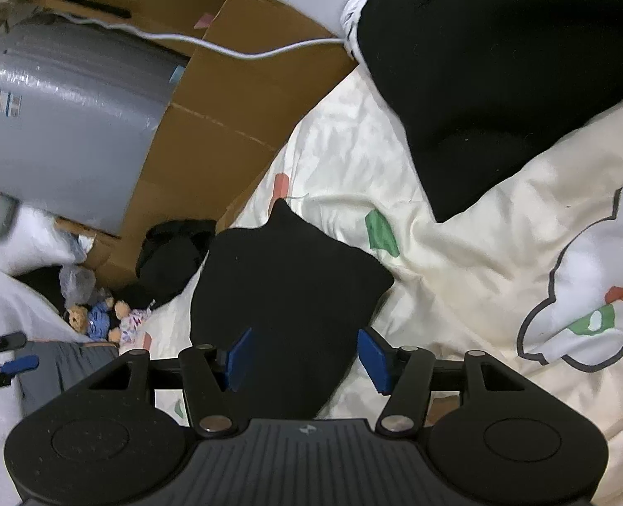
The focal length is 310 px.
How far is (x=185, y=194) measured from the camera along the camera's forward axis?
0.63 metres

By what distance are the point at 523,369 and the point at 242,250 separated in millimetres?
322

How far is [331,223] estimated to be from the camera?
1.051 feet

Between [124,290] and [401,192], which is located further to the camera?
[124,290]

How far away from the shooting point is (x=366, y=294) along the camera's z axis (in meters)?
0.24

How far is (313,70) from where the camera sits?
39.9 centimetres

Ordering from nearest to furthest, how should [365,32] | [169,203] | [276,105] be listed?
[365,32] → [276,105] → [169,203]

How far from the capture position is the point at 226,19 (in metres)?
0.31

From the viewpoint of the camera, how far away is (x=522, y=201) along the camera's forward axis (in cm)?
15.8

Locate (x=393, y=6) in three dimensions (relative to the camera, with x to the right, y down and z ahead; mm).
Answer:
(79, -237, 221)

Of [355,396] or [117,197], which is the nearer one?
[355,396]

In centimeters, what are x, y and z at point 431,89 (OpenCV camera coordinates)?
(8.9, -12.3, 19.7)

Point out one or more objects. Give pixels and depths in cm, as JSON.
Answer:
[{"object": "grey appliance", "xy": [62, 125], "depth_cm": 46.9}]

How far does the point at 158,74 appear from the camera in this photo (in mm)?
591

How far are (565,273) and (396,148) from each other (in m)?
0.20

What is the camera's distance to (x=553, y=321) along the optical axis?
0.13 meters

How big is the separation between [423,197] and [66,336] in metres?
1.12

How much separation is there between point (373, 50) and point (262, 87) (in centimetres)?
21.0
